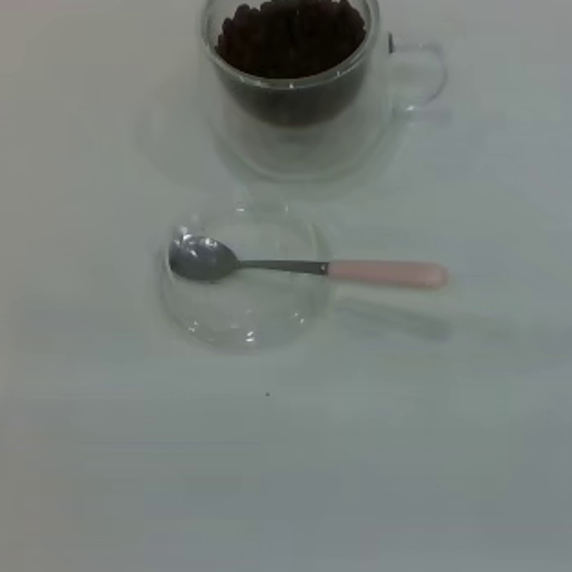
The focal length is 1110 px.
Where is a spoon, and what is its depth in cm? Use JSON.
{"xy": [200, 259], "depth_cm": 54.3}
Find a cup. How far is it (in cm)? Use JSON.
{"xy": [294, 129], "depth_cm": 54.9}
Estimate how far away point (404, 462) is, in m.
0.493
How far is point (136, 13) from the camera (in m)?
0.620
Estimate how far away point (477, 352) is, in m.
0.518
